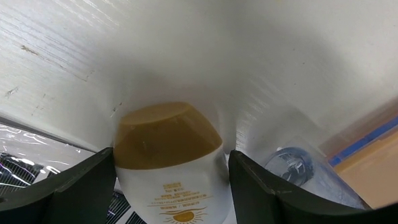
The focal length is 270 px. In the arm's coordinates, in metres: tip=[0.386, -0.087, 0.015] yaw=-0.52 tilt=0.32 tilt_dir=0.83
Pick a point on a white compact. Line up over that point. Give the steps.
White compact: at (167, 186)
Spot straight below the gripper: (171, 154)
Offset right in the image ≈ -0.003 m
Offset up in the image ≈ -0.001 m
Image right, in the arm's axes = (cos(yaw), sin(yaw)) = (cos(-0.52), sin(-0.52)) = (0.868, -0.497)
Image up, in the arm's axes = (-sin(yaw), cos(yaw)) = (0.497, 0.868)
Move = offset right × image right + offset up × image up = -0.003 × (0.868, -0.497) + (-0.001) × (0.497, 0.868) = (-0.003, 0.001) m
Goal = tip + move = (0.386, -0.087) + (-0.003, 0.001) = (0.383, -0.086) m
Length of the move = √((-0.003)² + 0.001²) = 0.003 m
Already lined up (within 0.02 m)? 0.003 < 0.02, so yes
